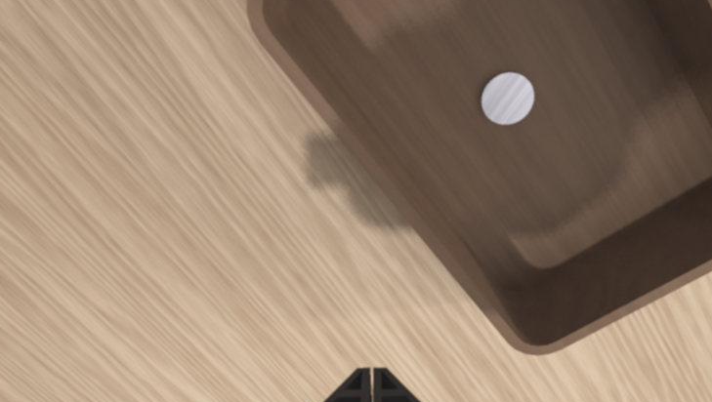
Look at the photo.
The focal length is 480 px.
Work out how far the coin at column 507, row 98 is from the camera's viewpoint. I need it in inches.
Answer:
~6.9 in.
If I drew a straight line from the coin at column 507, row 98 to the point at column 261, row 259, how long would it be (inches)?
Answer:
~4.9 in.
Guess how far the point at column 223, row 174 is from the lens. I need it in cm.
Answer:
~20.0 cm.
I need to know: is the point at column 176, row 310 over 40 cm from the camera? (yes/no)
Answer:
No.
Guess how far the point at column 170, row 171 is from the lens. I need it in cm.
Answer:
~20.2 cm.
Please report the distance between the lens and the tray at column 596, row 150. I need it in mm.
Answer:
~181 mm.
